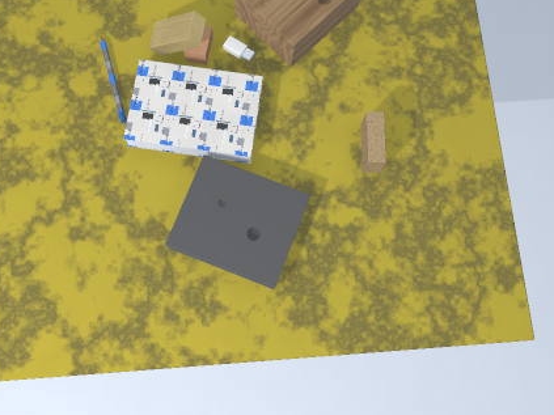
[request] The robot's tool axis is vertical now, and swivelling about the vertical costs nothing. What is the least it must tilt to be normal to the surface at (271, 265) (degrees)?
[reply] 0
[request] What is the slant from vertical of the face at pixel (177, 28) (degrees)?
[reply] 50
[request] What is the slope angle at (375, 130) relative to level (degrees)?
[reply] 1
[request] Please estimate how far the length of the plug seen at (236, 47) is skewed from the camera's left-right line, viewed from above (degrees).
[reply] 33
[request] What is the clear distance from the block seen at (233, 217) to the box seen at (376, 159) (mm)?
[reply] 86
